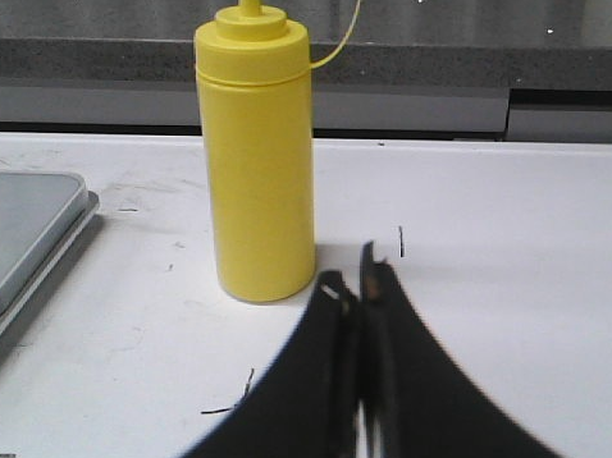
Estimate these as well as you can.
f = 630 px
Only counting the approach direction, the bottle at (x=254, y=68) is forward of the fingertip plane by 0.215 m.
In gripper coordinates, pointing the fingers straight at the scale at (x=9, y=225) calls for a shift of 0.215 m to the left and 0.116 m down.
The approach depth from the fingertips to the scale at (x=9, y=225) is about 0.254 m.
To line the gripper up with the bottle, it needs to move 0.051 m to the left.
